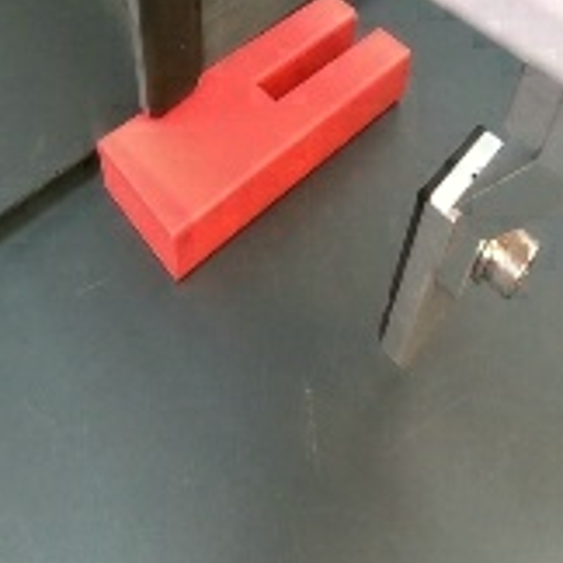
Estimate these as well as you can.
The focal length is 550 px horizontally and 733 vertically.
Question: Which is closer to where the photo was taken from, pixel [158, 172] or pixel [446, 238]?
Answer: Pixel [446, 238] is nearer the lens.

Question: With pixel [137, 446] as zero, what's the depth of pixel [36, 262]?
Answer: 2.5 centimeters farther.

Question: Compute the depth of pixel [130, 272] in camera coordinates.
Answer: Estimated at 15.6 centimeters.

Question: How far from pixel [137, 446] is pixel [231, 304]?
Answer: Around 4.0 centimeters, point to point.

